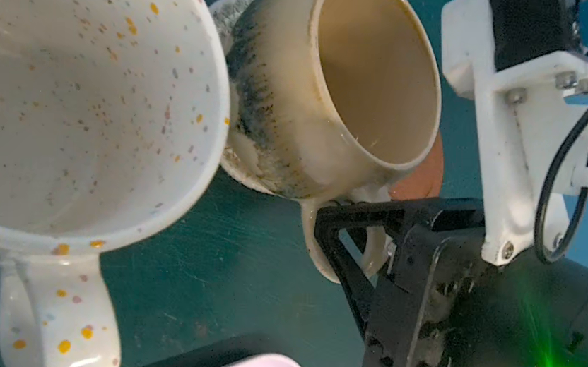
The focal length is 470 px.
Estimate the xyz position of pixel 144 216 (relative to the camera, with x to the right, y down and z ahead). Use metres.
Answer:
(-0.039, 0.009, 0.140)

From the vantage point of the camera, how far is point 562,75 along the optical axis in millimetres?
142

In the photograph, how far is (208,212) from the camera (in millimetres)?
257

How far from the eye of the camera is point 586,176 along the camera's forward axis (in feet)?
0.49

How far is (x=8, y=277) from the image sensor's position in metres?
0.14

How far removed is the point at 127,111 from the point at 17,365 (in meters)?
0.09

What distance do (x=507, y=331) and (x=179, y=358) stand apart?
0.16m

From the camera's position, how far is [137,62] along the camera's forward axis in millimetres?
182

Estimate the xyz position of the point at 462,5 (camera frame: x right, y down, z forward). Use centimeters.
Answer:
(5.9, -5.7, 16.3)

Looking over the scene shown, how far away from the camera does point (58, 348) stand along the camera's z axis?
0.407 ft

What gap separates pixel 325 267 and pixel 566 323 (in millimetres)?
130

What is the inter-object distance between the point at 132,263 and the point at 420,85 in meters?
0.16

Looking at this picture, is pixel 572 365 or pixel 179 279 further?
pixel 179 279

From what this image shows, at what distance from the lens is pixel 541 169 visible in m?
0.15

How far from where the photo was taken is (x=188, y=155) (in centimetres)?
15.5

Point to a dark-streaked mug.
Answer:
(339,81)

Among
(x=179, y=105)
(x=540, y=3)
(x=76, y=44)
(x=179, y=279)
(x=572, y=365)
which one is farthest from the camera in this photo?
(x=179, y=279)
